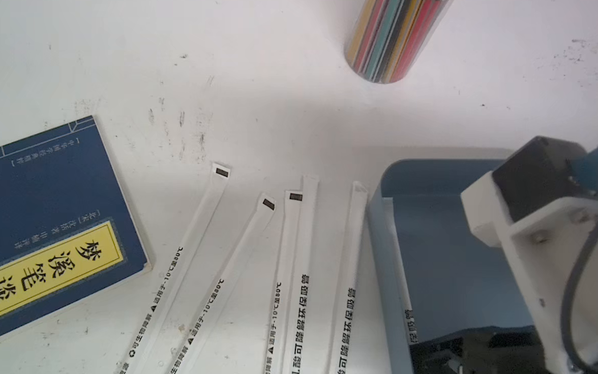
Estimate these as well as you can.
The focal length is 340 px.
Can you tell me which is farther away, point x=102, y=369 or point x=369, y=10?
point x=369, y=10
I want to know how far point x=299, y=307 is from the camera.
approximately 9.4 inches
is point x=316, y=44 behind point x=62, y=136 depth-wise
yes
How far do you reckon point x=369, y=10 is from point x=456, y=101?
approximately 4.8 inches
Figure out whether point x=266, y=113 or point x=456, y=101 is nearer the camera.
point x=266, y=113
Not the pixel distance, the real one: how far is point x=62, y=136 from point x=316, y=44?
approximately 9.5 inches
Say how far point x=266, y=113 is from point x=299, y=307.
approximately 6.2 inches
